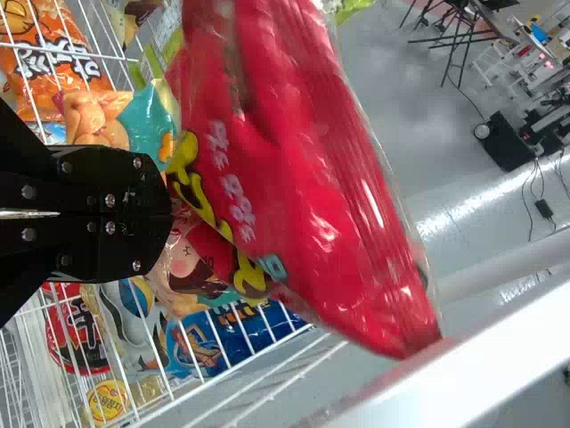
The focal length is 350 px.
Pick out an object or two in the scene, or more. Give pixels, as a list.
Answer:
- red bag (276, 161)

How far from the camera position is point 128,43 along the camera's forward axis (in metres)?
0.383

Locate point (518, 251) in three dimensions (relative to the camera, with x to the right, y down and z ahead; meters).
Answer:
(0.136, 0.024, 0.206)

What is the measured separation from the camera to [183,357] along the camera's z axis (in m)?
0.372

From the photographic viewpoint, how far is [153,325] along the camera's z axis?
0.383m

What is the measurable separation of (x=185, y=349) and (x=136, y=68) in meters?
0.298

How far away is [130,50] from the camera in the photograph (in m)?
0.388

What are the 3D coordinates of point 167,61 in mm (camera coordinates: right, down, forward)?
(-104, -130, 301)

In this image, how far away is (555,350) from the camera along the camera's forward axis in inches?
3.54

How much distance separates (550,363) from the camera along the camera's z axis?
0.294 feet

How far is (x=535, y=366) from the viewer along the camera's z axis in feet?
0.292

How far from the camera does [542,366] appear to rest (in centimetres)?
8.9
